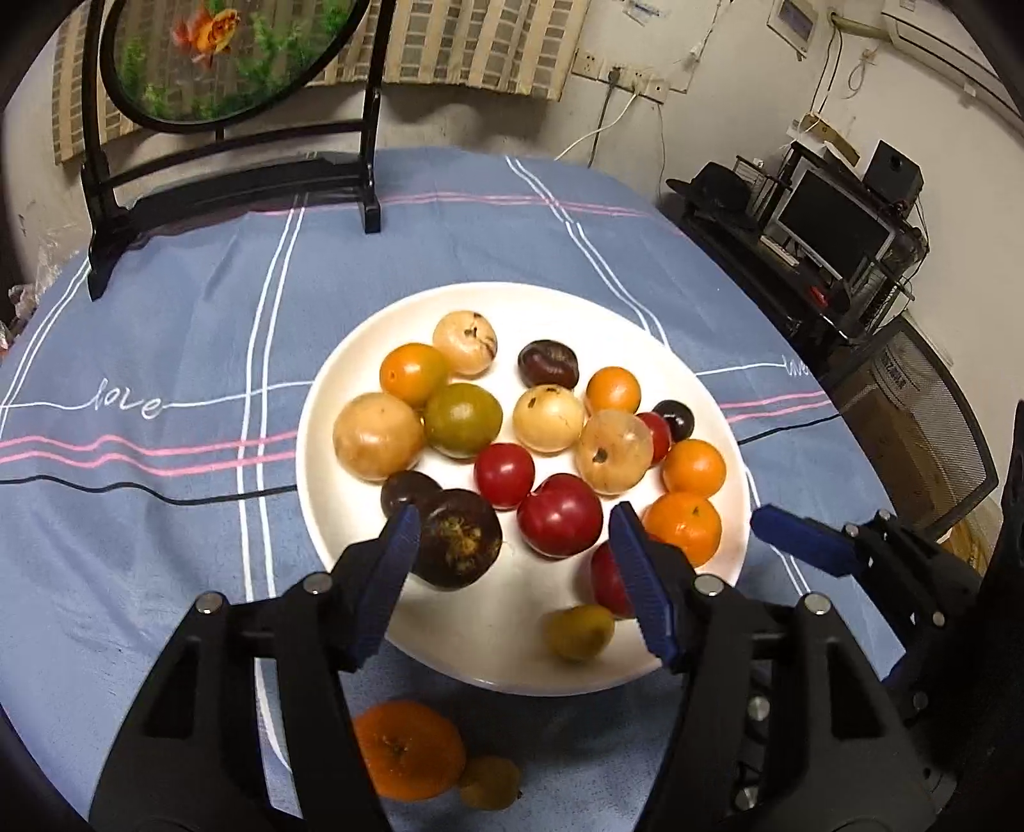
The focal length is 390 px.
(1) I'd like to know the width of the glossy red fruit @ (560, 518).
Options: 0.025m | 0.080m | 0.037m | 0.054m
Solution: 0.037m
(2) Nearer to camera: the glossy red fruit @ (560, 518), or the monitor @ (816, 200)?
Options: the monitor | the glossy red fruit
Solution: the glossy red fruit
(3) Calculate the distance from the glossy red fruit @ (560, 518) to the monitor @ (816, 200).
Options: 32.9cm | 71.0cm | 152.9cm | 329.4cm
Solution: 152.9cm
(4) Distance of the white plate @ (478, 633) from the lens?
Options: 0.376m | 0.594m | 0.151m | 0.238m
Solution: 0.151m
